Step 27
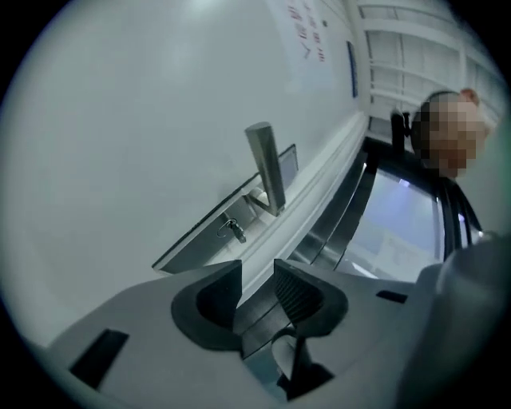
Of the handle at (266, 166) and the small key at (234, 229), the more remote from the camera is the small key.
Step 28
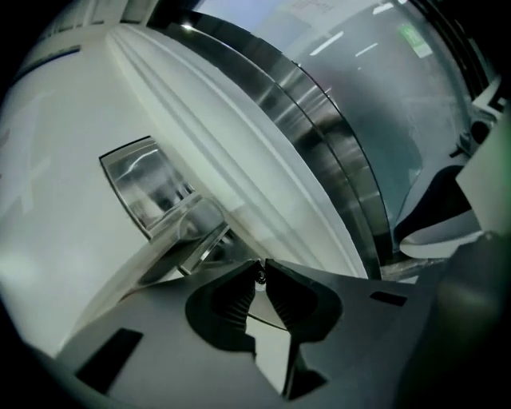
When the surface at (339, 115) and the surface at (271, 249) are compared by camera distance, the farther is the surface at (339, 115).
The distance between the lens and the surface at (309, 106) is three hundred thirty-two millimetres.
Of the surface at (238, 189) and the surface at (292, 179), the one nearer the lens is the surface at (238, 189).
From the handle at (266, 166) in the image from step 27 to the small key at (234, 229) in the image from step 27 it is one hundred twenty-five millimetres.
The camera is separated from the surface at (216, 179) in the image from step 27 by one hundred fifty-five millimetres.
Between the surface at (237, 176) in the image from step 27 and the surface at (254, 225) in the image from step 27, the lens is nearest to the surface at (237, 176) in the image from step 27.
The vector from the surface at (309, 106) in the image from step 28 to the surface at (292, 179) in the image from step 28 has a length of three hundred fifty-seven millimetres.
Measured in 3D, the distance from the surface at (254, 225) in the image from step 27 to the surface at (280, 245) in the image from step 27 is ninety-one millimetres.
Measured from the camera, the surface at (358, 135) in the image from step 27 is four hundred eighty-five millimetres away.
